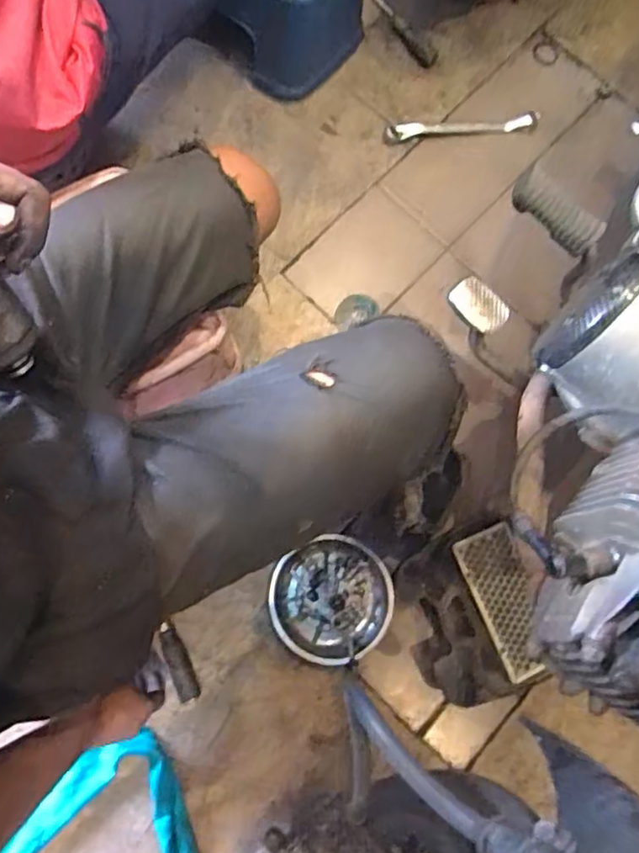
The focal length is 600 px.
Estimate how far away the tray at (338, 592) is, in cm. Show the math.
Opposite edges: (330, 533), (330, 667)
Real size across the line of sight ≈ 16.7 cm
Apparent size = 667 − 533 = 134 px
Depth = focal length × real size ÷ apparent size = 600 × 16.7 ÷ 134 = 74.8 cm
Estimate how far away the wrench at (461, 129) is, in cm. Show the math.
Opposite edges: (383, 135), (538, 120)
Real size across the line of sight ≈ 23.1 cm
Apparent size = √((538 − 383)² + (135 − 120)²) = 156 px
Depth = focal length × real size ÷ apparent size = 600 × 23.1 ÷ 156 = 88.8 cm
